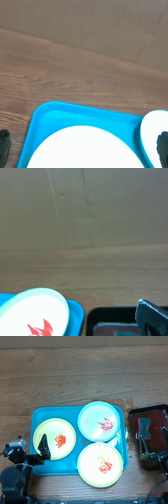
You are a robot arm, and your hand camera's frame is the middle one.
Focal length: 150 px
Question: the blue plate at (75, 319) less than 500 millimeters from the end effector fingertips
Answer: Yes

